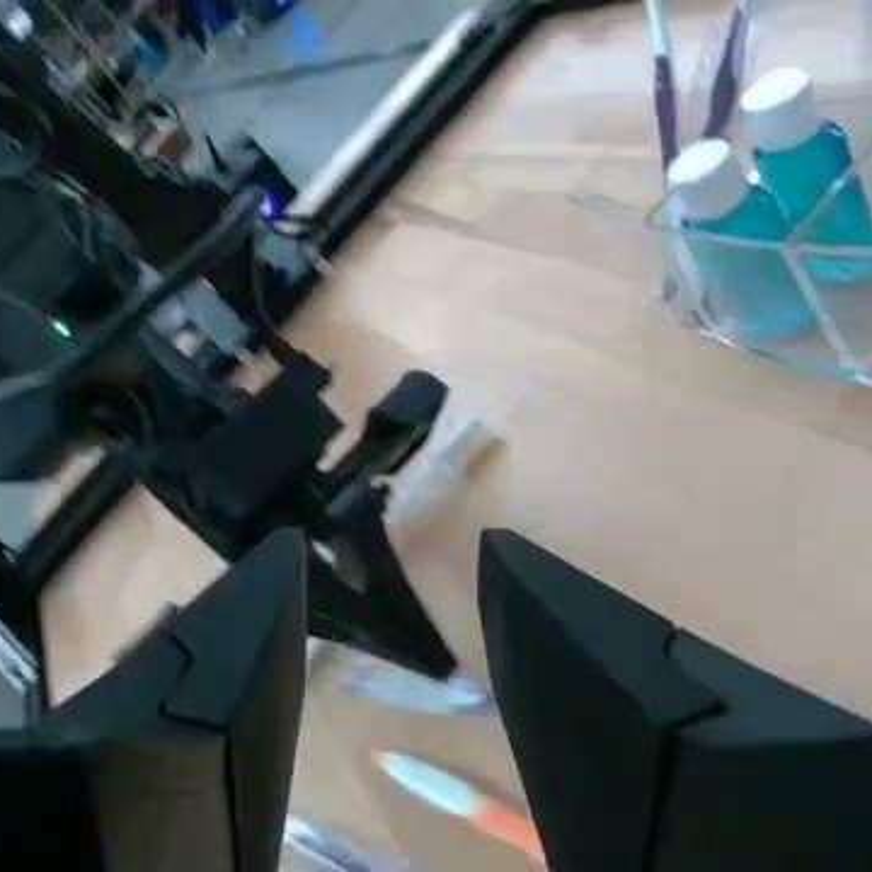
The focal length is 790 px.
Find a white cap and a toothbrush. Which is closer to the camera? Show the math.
White cap: pixel (781, 112), depth ≈ 28.6 cm
Toothbrush: pixel (446, 795), depth ≈ 31.8 cm
Depths: 28.6 < 31.8
Closer to the camera: white cap
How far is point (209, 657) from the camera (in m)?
0.068
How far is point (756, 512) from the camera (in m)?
0.301
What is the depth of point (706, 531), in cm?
31.1
